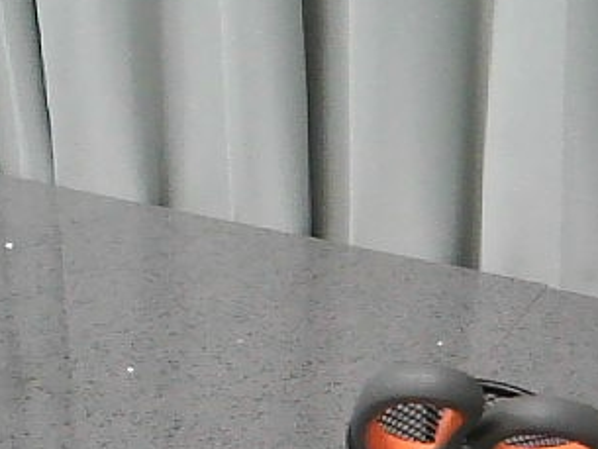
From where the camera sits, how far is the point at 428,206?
75.7 centimetres

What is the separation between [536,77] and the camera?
680 millimetres

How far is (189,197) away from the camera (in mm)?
891

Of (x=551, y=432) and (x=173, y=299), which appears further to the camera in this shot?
(x=173, y=299)

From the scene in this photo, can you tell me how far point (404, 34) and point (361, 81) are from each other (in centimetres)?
5.1

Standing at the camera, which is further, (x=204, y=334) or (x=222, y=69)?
(x=222, y=69)

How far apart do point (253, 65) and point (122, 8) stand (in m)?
0.14

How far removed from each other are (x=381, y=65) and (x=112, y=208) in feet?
0.99

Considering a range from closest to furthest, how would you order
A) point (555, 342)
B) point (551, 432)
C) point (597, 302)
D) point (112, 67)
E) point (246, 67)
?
point (551, 432) → point (555, 342) → point (597, 302) → point (246, 67) → point (112, 67)

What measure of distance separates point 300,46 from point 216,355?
0.28 m

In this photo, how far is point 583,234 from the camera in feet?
2.27

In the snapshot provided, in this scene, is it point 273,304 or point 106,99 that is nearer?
point 273,304

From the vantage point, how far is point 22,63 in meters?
0.94

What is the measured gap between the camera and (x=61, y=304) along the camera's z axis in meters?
0.70

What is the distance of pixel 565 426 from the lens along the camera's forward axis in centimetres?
26.0

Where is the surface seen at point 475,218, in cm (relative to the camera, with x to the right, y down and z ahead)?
(14.1, -0.5, 76.3)

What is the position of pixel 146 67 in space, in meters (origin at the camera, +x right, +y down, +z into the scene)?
(-0.131, -0.136, 0.869)

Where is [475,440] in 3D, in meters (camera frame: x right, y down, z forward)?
(0.051, 0.062, 0.272)

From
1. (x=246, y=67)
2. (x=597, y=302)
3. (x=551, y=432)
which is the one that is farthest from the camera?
(x=246, y=67)

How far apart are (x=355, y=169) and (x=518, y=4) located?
0.607 feet

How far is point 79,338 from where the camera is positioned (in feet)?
2.13

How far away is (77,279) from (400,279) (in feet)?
0.79

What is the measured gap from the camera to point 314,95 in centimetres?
79.7
